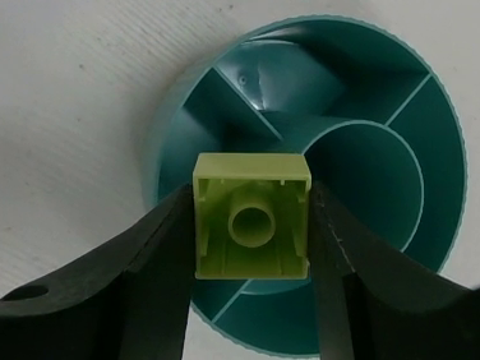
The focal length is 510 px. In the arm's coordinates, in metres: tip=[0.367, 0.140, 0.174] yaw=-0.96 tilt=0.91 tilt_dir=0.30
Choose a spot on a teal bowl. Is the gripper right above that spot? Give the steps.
Teal bowl: pixel (326, 87)
Going straight down, the gripper lands at: (253, 193)
Error right in the picture ≈ 0.087 m
Error up in the picture ≈ 0.039 m
Picture right, in the arm's axes = (cos(yaw), sin(yaw)) = (cos(-0.96), sin(-0.96)) = (0.574, -0.819)
Picture up, in the arm's axes = (-sin(yaw), cos(yaw)) = (0.819, 0.574)
Move = error right · picture right + error up · picture up = 0.087 · (0.574, -0.819) + 0.039 · (0.819, 0.574) = (0.082, -0.049) m
Goal = tip + move = (0.367, 0.140) + (0.082, -0.049) = (0.449, 0.091) m
Length of the move = √(0.082² + (-0.049)²) = 0.096 m
Lined up (within 0.02 m)? 0.096 ≥ 0.02, so no
